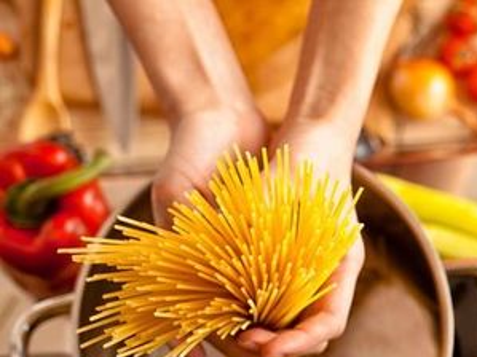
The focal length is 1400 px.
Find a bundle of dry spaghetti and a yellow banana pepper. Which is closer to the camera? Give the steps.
Bundle of dry spaghetti: pixel (222, 260), depth: about 77.3 cm
Yellow banana pepper: pixel (455, 212), depth: about 104.9 cm
Comparison: 77.3 < 104.9
Closer: bundle of dry spaghetti
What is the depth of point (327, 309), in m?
0.843
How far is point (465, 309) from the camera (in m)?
1.017
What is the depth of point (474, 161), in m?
1.092
